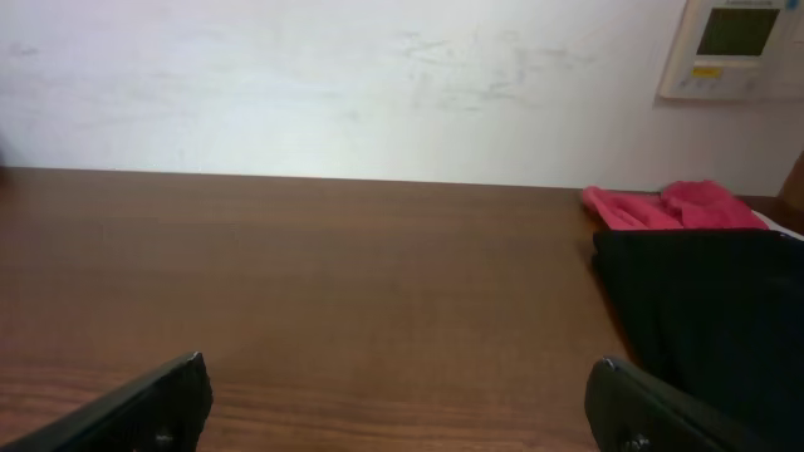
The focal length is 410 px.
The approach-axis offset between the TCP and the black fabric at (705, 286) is 9.6 in.
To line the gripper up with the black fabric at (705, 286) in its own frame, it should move 11.1 in right and 5.3 in down.
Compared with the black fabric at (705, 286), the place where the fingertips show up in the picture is lower.
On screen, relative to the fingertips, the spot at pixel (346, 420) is lower.
